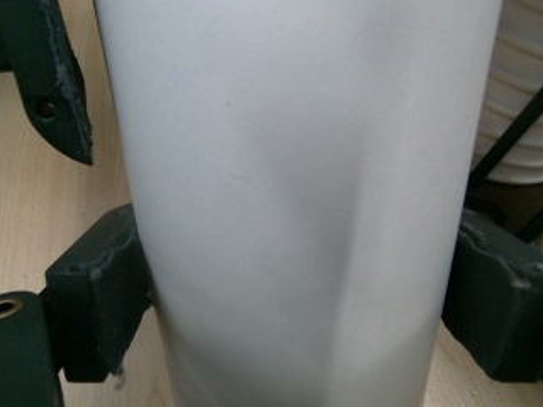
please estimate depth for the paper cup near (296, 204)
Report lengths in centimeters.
5.5 centimetres
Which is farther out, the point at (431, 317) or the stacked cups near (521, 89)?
the stacked cups near (521, 89)
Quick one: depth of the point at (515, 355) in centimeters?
6.8 centimetres
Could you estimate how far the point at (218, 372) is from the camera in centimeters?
7.0 centimetres
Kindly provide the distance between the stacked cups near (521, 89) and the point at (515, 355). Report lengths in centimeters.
11.9 centimetres
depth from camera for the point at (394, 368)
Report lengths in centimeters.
7.1 centimetres
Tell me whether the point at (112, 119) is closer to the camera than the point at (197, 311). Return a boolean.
false
